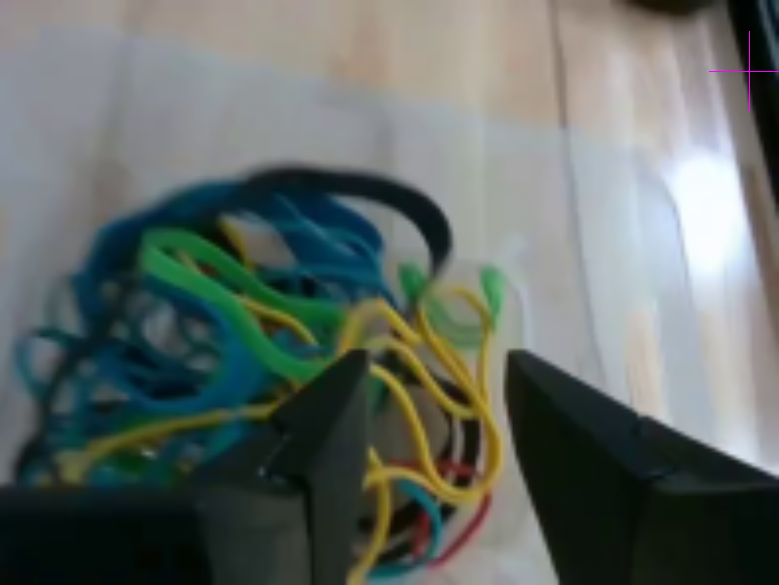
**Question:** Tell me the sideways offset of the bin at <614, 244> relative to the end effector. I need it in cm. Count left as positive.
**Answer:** -9.5

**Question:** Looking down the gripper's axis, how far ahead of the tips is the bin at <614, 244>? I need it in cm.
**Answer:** 15.8

